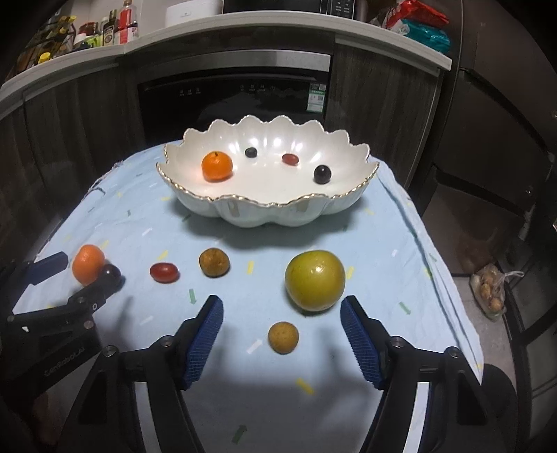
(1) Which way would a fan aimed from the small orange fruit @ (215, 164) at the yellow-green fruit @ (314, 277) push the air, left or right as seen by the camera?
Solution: Right
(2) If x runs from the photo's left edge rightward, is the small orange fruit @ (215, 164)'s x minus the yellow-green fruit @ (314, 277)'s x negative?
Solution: Yes
